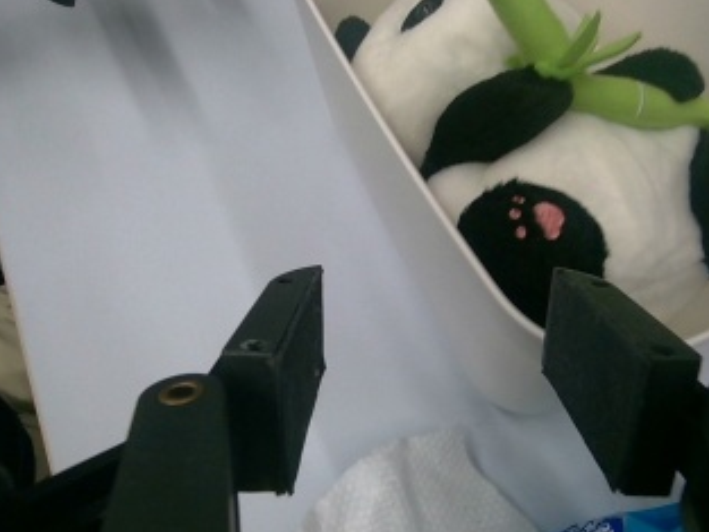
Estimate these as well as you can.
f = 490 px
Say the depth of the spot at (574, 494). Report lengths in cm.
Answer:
23.6 cm
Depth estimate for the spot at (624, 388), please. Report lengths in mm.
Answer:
70 mm
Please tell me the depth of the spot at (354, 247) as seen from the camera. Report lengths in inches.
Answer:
12.2 in
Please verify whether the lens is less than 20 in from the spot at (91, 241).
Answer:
yes
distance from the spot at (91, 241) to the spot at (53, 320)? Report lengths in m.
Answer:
0.056 m
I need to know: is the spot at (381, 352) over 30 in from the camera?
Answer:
no
